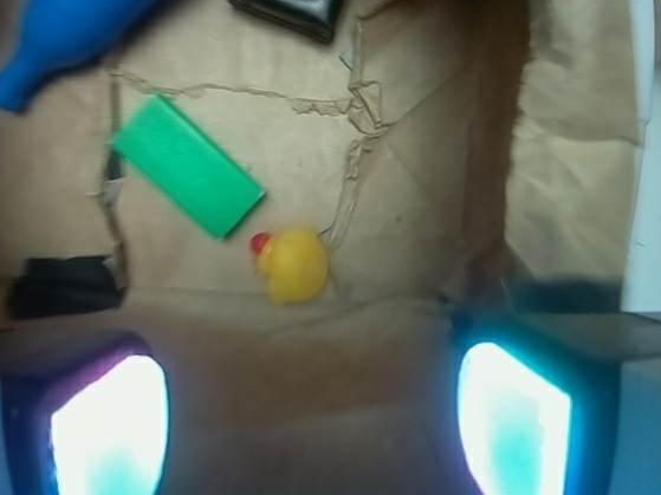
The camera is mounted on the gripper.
**depth of the blue pin
Report lengths in centimeters. Roughly is fine. Reply in plain English.**
The depth is 14 cm.

**Need depth of the yellow duck from the camera. Report lengths in centimeters. Roughly is fine. Reply in plain English.**
The yellow duck sits about 16 cm away.

**How long is the green block at its longest point in centimeters? Roughly is fine. Reply in plain English.**
I make the green block about 6 cm.

**I'm about to grab the yellow duck. How wide is it in centimeters? Roughly is fine. Reply in plain English.**
I'd put it at 3 cm.

**Would you mind estimating how wide the green block is in centimeters? Roughly is fine. Reply in plain English.**
3 cm or so.

